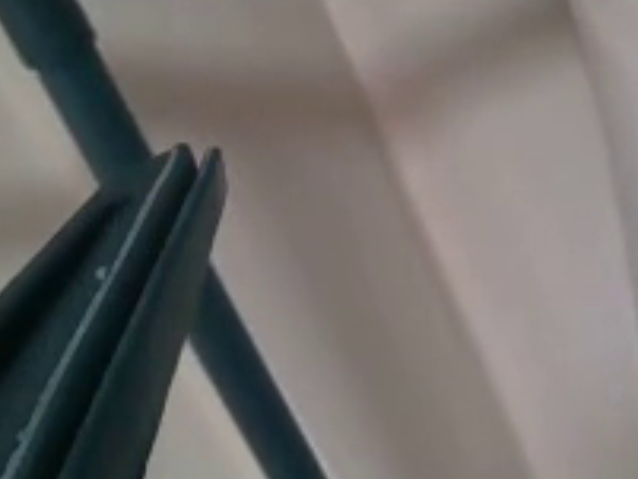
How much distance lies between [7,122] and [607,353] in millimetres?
351

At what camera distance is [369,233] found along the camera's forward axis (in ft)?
1.888

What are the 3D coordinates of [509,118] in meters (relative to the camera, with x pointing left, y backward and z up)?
(-0.100, -0.541, 0.064)

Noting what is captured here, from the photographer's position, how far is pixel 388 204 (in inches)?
22.81

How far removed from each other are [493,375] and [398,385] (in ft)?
0.238

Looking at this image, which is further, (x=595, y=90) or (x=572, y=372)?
(x=572, y=372)

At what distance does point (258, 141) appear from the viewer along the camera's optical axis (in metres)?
0.522

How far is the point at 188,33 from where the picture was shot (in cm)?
49.0

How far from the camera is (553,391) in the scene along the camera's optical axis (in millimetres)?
639

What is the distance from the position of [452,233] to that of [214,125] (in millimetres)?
160

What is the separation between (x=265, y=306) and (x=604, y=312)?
0.647ft

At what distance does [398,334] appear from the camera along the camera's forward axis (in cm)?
60.2

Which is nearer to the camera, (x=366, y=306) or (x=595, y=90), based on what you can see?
(x=595, y=90)

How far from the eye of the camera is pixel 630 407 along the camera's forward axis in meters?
0.626

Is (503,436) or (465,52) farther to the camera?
(503,436)

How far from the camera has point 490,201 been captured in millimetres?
574

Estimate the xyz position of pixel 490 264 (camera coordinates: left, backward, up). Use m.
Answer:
(-0.099, -0.599, -0.014)

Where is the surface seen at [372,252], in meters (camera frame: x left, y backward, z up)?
(-0.031, -0.580, -0.006)

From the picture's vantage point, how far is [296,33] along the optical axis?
523 mm

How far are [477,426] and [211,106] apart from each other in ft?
0.920

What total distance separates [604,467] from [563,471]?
0.029 meters
